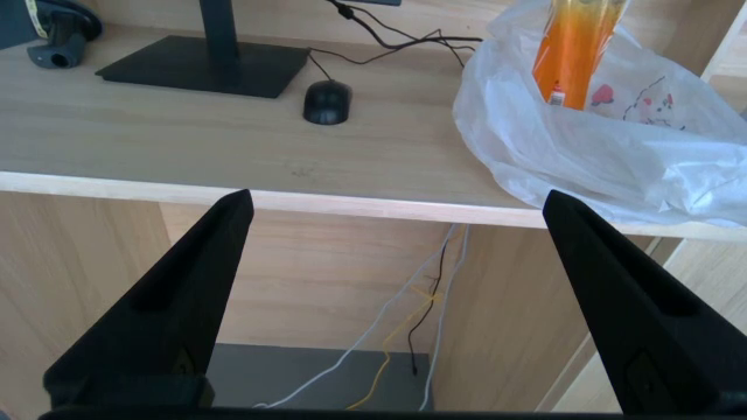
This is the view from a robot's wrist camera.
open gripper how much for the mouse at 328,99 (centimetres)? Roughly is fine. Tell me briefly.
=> Probably around 5 centimeters.
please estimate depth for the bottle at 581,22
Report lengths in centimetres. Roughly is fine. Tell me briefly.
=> The depth is 35 centimeters.
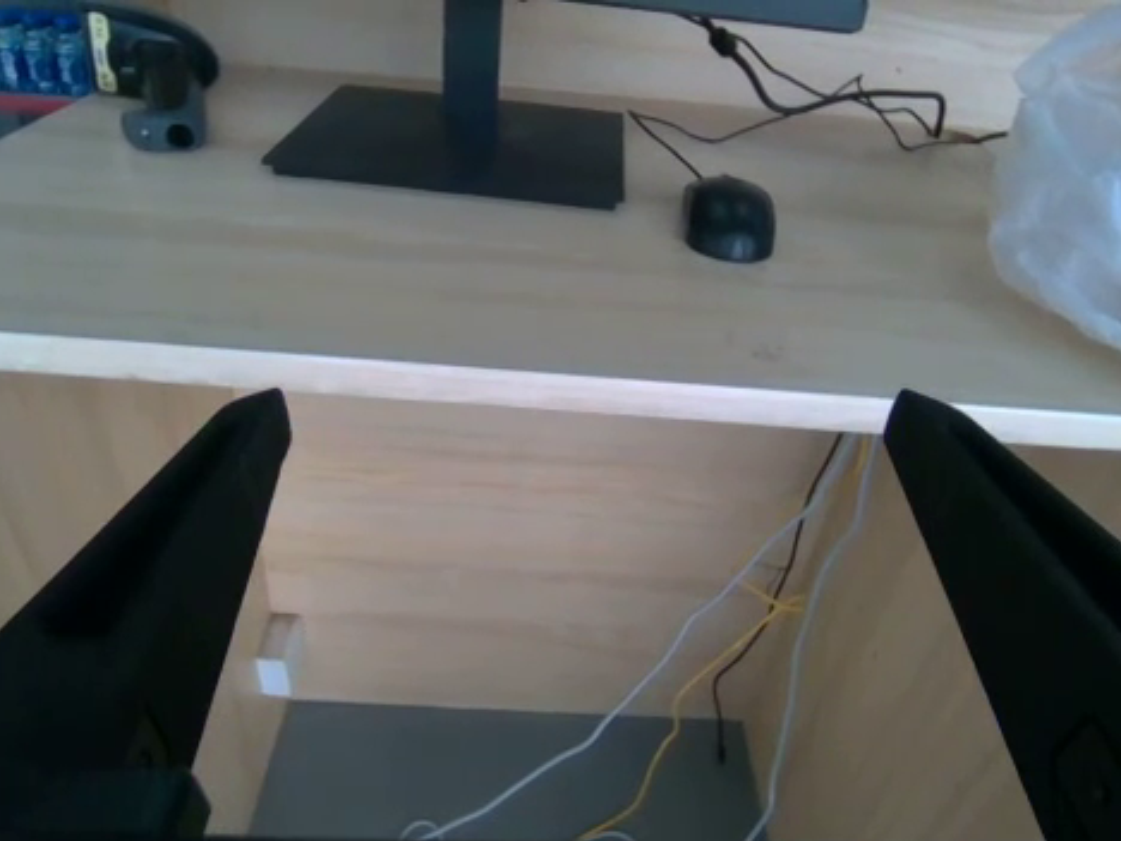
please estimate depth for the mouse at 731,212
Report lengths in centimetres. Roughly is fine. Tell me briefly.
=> The depth is 44 centimeters.
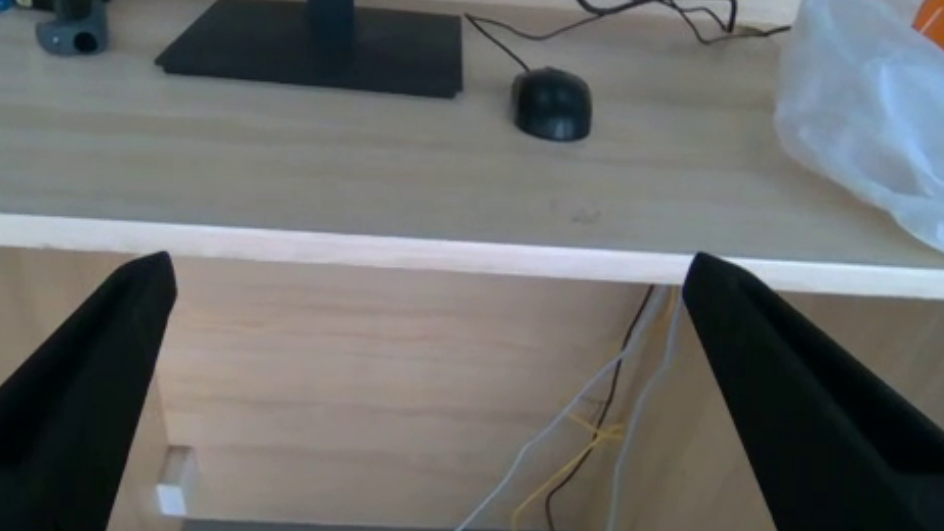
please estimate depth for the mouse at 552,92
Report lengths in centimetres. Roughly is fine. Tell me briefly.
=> The depth is 45 centimeters.
